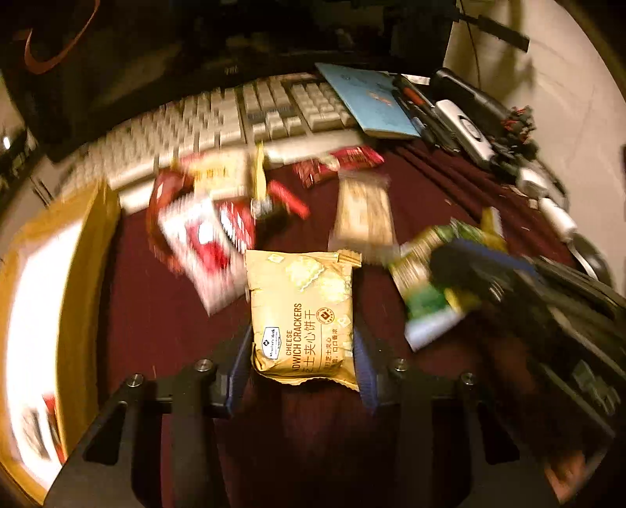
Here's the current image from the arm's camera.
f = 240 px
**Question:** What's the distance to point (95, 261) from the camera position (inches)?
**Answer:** 5.5 inches or so.

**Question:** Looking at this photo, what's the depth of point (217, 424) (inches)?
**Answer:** Approximately 4.1 inches.

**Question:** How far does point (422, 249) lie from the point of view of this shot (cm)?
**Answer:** I'd say 12.6 centimeters.

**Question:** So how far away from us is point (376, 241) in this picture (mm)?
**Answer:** Roughly 155 millimeters.

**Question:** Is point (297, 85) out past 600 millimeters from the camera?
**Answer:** No

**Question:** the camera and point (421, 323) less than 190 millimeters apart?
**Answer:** Yes

